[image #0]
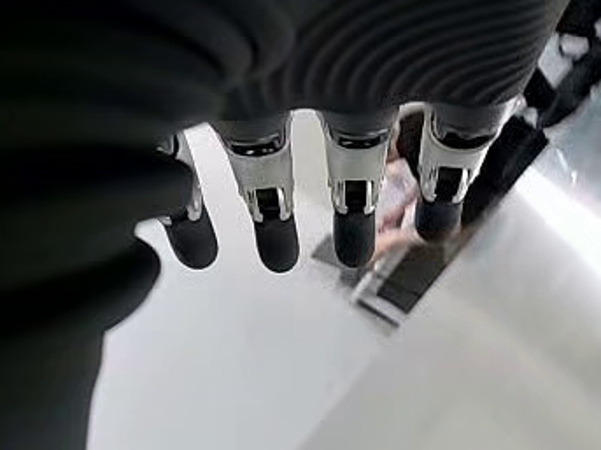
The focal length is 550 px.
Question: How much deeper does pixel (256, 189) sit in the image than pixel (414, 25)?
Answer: 4.1 in

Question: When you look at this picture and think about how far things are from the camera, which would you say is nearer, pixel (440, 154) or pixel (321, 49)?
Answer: Pixel (321, 49)

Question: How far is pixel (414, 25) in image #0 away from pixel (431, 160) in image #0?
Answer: 2.6 in

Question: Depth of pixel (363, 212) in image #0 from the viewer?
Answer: 7.2 in

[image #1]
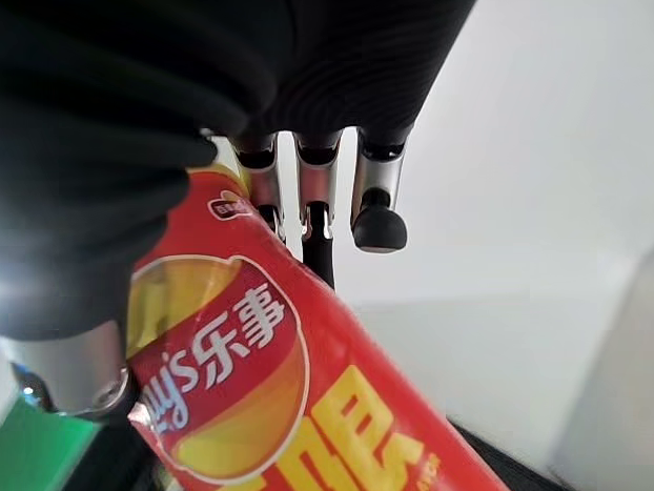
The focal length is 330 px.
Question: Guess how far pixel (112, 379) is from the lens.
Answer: 2.9 in

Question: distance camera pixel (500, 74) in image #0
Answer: 3.7 in

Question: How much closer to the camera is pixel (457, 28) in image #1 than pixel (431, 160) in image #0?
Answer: 3.2 in

